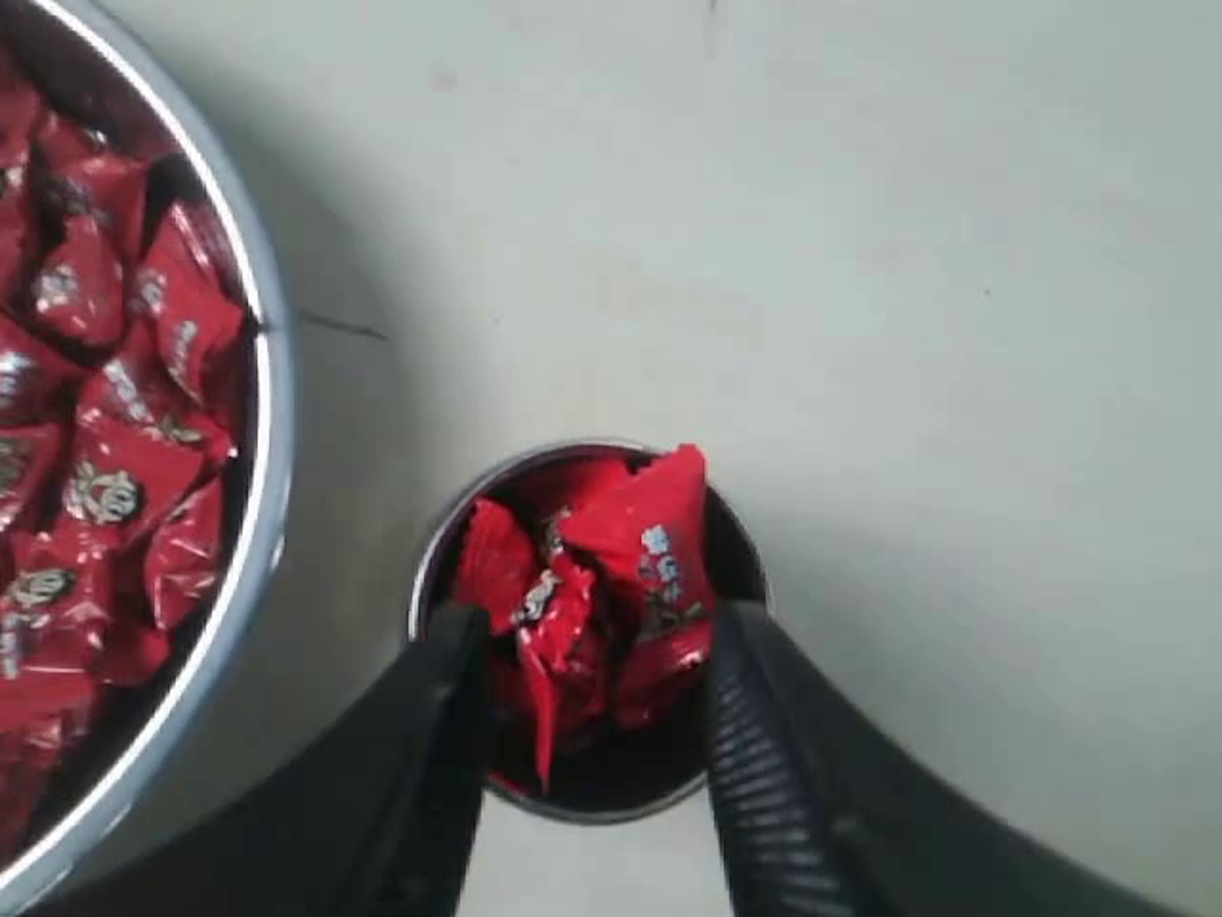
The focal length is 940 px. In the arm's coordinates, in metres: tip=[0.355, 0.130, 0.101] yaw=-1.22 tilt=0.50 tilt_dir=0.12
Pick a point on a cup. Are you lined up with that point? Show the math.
Cup: at (594, 812)
Going straight down, the gripper lands at: (568, 632)
Gap right in the picture ≈ 0.006 m
Gap up in the picture ≈ -0.031 m
Picture right, in the arm's axes = (cos(yaw), sin(yaw)) = (cos(-1.22), sin(-1.22)) = (0.344, -0.939)
Picture up, in the arm's axes = (-sin(yaw), cos(yaw)) = (0.939, 0.344)
Move = gap right * picture right + gap up * picture up = 0.006 * (0.344, -0.939) + (-0.031) * (0.939, 0.344) = (-0.027, -0.016) m
Goal = tip + move = (0.355, 0.130) + (-0.027, -0.016) = (0.328, 0.114) m
Length of the move = sqrt((-0.027)^2 + (-0.016)^2) = 0.031 m
Lined up (within 0.02 m)? 0.031 >= 0.02, so no
